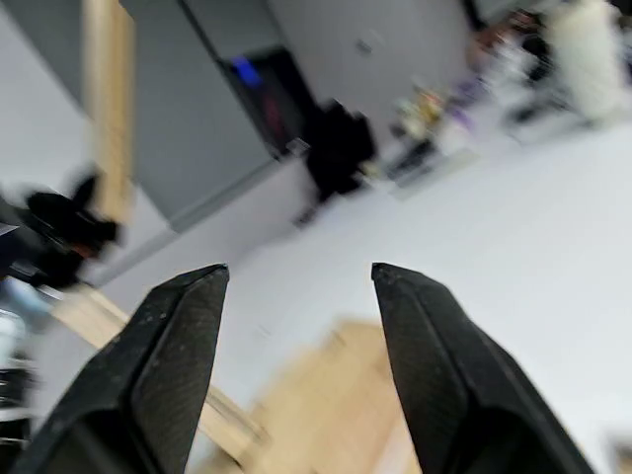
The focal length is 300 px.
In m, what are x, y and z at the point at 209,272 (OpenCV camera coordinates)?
(-0.030, 0.006, 0.089)

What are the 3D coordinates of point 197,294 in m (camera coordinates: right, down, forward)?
(-0.029, 0.011, 0.077)

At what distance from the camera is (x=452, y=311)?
0.216ft

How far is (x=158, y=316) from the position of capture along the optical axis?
65mm

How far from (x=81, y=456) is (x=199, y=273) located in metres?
0.048

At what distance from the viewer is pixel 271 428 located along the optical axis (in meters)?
0.290

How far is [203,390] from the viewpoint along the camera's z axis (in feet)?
0.262

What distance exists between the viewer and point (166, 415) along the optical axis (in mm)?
60

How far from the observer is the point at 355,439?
23.1 centimetres

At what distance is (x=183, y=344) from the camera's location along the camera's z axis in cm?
6.8

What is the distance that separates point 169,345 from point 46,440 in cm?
2.3

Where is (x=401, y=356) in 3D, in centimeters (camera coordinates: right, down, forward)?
(2.3, 2.7, 7.7)

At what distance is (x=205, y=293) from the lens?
0.083 m

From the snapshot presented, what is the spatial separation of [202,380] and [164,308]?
2.4cm

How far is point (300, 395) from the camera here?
306 mm

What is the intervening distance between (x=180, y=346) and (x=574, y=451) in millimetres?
74

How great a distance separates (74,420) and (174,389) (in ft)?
0.059
